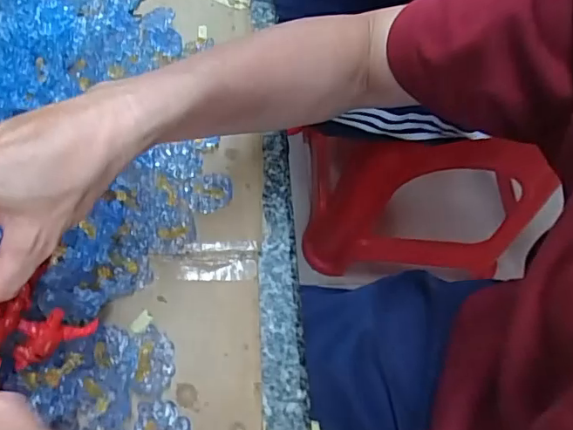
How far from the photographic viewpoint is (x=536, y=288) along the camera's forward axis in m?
0.285

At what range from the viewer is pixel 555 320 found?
0.881 feet

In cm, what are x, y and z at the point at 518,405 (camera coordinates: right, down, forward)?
(11.8, 9.7, 30.0)

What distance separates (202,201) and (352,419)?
0.805 ft

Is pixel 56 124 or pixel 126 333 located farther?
pixel 126 333

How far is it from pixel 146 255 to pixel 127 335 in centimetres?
5.3

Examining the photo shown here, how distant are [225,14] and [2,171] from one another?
0.308 m

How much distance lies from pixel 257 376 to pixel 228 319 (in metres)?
0.038

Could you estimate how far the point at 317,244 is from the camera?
3.597ft

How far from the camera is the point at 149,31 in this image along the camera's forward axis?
0.412 meters

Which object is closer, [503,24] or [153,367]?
[503,24]

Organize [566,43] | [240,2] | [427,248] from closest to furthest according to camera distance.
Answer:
[566,43], [240,2], [427,248]

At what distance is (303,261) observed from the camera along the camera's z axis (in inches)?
43.31

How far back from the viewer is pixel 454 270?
3.502ft

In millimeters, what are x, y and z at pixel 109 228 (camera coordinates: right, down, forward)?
(-118, 9, 324)

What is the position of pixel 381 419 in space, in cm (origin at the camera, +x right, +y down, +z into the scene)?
(7.7, 17.2, 47.3)

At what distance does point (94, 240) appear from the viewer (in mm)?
315

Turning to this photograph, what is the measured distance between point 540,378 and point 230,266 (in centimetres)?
18.2

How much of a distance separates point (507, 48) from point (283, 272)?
19.4cm

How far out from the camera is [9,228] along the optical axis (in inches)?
8.53

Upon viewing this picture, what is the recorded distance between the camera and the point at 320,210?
40.72 inches

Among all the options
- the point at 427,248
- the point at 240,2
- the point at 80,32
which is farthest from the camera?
the point at 427,248

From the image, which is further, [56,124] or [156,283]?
[156,283]
